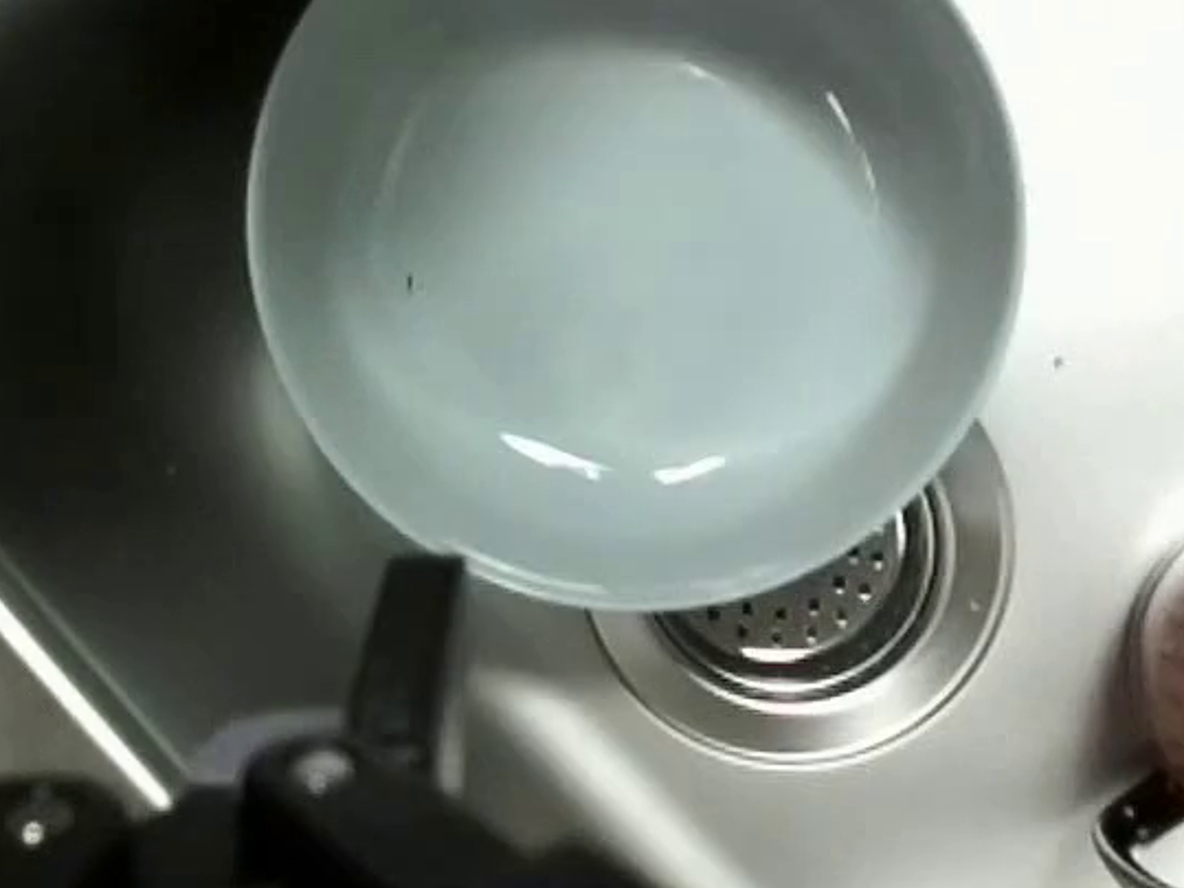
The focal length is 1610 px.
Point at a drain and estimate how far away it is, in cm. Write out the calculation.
Position in the image: (798, 671)
Edge pixels: (659, 717), (1007, 549)
Apparent size = sqrt((1007 - 659)^2 + (717 - 549)^2) = 386 px
Real size: about 10.6 cm
Depth = focal length * real size / apparent size = 1610 * 10.6 / 386 = 44.2 cm
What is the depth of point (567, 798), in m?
0.444
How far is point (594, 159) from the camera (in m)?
0.434
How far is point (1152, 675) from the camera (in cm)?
42.9
